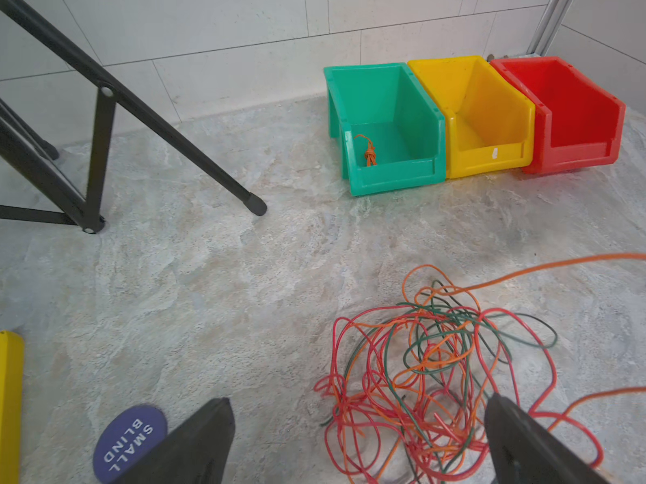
Relative to my fingers, the green bin at column 381, row 106 is on my right.
The alignment correction needed for the yellow bin at column 489, row 112 in the gripper's own frame is 19 cm right and 8 cm up.
Counting only the direction the gripper points, the green bin at column 381, row 106 is ahead of the jaw tips by 41 cm.
